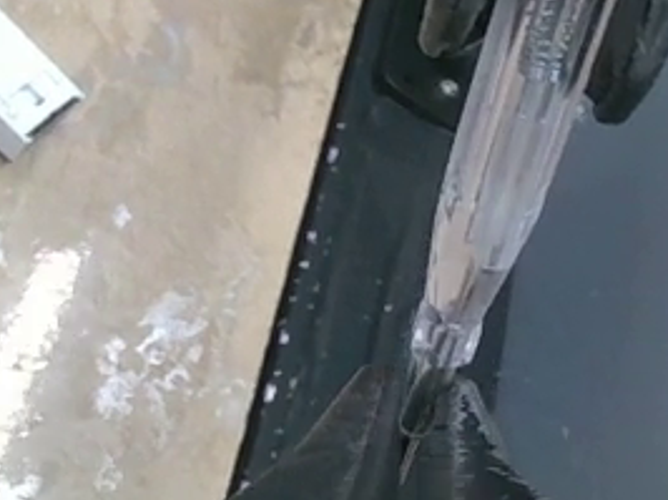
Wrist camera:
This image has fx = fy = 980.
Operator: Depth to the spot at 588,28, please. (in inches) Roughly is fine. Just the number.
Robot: 4
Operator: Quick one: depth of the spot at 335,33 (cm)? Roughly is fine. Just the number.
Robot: 47
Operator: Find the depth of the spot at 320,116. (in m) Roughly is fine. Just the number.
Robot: 0.45
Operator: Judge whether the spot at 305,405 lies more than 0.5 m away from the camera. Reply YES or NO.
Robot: NO
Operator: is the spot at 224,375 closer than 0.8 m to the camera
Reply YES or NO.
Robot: YES
